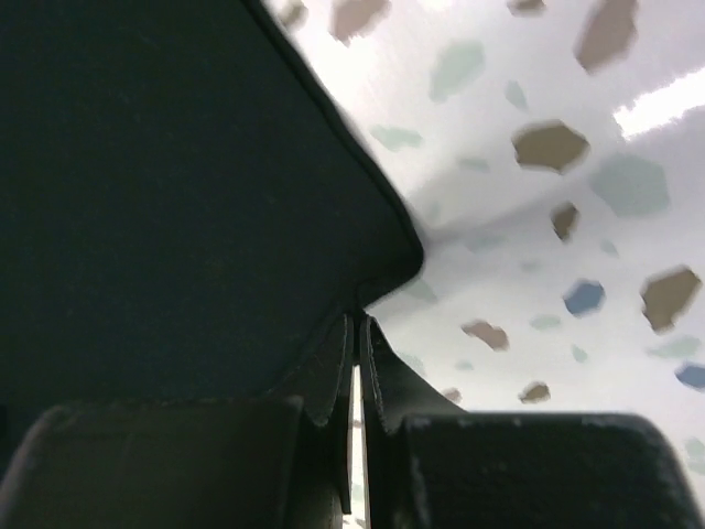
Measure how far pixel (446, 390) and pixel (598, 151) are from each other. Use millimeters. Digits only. 125
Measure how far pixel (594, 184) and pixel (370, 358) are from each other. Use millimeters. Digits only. 92
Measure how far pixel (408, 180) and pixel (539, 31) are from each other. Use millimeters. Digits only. 60
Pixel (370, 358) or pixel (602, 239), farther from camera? pixel (602, 239)
